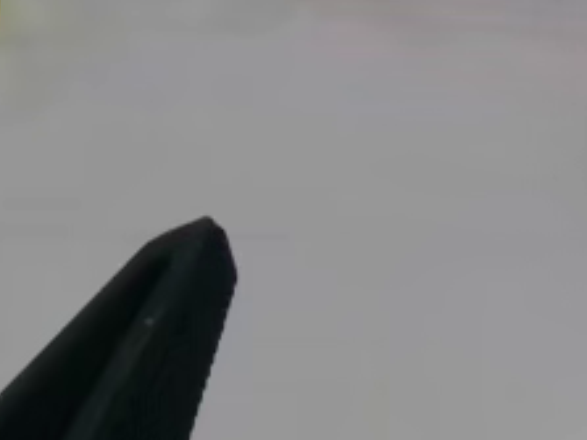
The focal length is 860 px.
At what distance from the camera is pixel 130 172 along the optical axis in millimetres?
383

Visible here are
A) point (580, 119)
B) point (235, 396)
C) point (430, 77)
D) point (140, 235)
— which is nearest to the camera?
point (235, 396)

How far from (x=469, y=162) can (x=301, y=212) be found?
7.9cm

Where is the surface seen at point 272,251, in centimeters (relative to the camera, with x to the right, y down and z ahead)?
(-0.7, 1.2, 33.8)

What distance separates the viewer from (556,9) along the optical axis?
0.479 meters

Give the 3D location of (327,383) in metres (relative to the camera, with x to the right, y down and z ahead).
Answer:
(0.012, 0.054, 0.285)

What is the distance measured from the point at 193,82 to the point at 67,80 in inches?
2.27

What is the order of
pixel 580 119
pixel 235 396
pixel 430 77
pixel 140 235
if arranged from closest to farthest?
pixel 235 396, pixel 140 235, pixel 580 119, pixel 430 77

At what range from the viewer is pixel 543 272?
0.316m

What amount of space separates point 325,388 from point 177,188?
0.406 ft

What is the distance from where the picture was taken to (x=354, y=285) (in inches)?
12.58

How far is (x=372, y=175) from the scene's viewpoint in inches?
14.59

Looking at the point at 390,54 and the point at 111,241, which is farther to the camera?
the point at 390,54

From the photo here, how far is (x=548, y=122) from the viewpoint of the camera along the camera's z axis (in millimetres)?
393

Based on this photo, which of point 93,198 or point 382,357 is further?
point 93,198

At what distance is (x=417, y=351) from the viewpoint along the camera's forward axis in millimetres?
291

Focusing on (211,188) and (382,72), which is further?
(382,72)

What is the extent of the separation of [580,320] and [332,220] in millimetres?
108

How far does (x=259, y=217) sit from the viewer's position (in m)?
0.354

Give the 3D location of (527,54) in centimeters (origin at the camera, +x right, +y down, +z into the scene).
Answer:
(12.2, -8.8, 44.1)

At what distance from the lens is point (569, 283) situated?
12.19 inches

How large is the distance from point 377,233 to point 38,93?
18.4 cm

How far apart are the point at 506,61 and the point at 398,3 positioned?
3.25 inches
